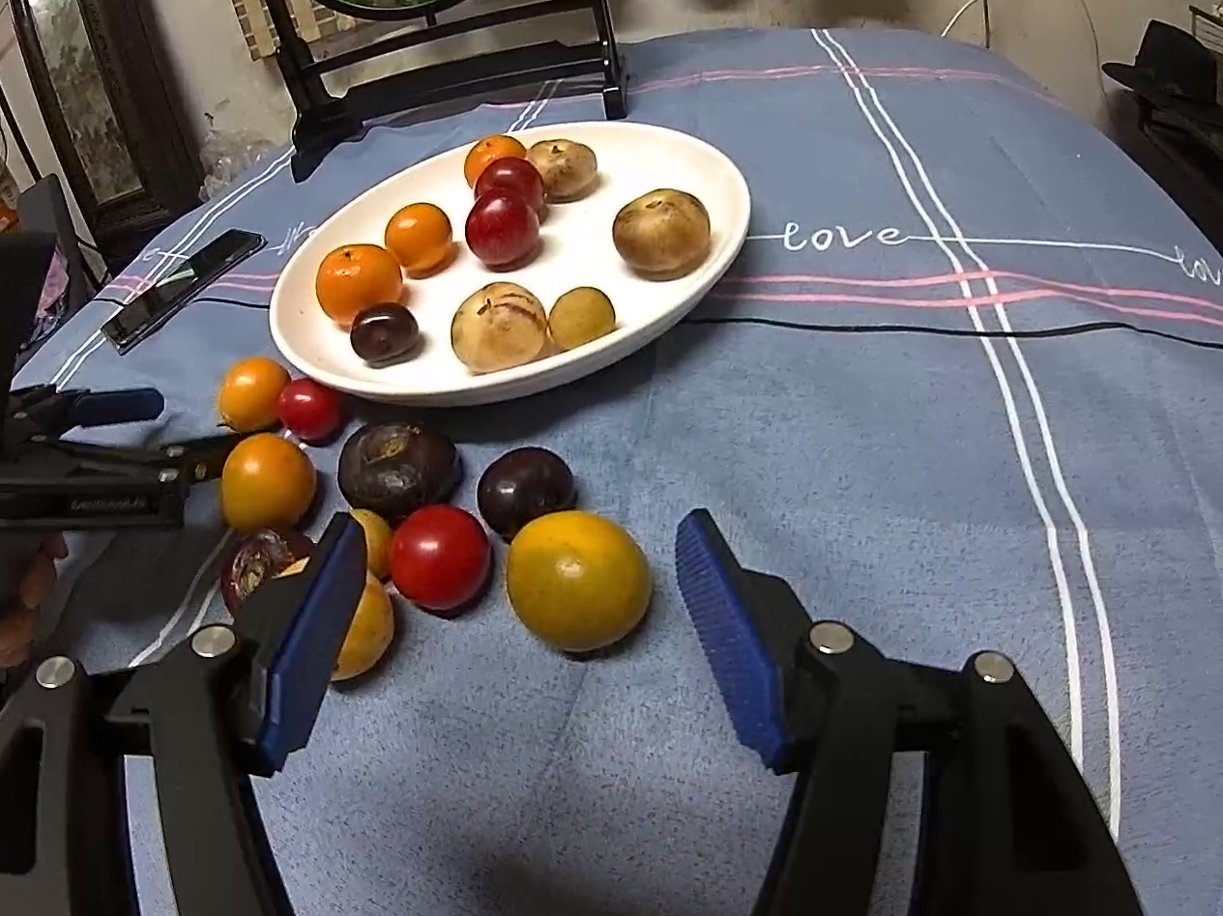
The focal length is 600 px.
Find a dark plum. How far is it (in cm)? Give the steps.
Location: (525, 490)
Endpoints: (478, 512), (569, 466)
Apparent size = √((569 - 478)² + (512 - 466)²) = 102 px
Actual size ≈ 3.3 cm
Distance from the camera = focal length · actual size / apparent size = 600 · 3.3 / 102 = 19.4 cm
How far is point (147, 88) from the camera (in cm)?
125.1
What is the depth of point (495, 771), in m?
0.13
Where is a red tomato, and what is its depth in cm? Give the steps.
Location: (440, 555)
Endpoints: (403, 521), (480, 598)
Apparent size = √((480 - 403)² + (598 - 521)²) = 109 px
Actual size ≈ 3.3 cm
Distance from the camera = focal length · actual size / apparent size = 600 · 3.3 / 109 = 18.2 cm
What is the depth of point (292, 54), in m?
0.56
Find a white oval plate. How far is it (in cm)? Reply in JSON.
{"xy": [303, 330], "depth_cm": 29.1}
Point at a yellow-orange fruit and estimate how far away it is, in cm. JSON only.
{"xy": [578, 579], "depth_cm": 14.2}
